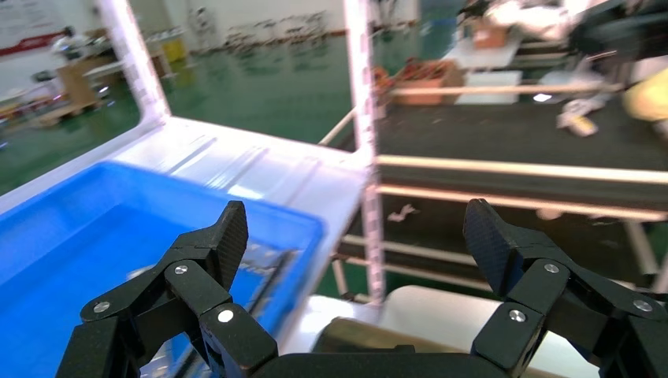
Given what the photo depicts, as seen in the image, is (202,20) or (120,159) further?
(202,20)

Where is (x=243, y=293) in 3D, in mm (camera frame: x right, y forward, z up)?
(-104, 391, -115)

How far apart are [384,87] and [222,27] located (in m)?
5.29

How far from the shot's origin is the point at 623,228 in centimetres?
131.0

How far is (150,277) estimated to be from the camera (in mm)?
104

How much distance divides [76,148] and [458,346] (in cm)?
396.5

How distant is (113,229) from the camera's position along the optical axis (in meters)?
0.48

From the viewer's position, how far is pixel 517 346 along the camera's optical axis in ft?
0.25

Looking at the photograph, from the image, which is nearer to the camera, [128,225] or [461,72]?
[128,225]

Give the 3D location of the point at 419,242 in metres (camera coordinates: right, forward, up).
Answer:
(0.354, 1.433, -0.208)

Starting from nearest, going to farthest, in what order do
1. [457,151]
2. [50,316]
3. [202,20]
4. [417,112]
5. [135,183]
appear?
1. [50,316]
2. [135,183]
3. [457,151]
4. [417,112]
5. [202,20]

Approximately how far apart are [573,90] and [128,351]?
1.76 m

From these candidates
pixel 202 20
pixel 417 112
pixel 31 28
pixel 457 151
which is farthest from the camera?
pixel 202 20

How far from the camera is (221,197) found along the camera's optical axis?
437 millimetres

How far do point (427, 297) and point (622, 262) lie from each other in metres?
0.91

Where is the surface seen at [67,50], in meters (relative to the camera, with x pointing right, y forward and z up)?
(-3.253, 4.128, 1.743)

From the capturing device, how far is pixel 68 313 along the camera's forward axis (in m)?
0.38

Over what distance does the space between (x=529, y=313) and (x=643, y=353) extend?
0.02 metres

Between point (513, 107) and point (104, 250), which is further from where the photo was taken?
point (513, 107)

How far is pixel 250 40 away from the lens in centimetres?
583.4

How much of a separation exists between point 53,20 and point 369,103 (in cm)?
551.5

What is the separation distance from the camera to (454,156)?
118.2cm

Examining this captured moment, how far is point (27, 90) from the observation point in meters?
3.86
